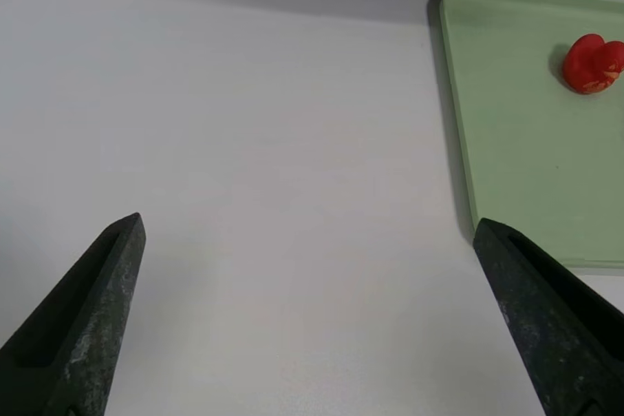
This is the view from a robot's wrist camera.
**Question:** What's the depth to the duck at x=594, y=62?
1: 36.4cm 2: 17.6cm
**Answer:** 1

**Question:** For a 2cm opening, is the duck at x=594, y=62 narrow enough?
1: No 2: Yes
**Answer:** 1

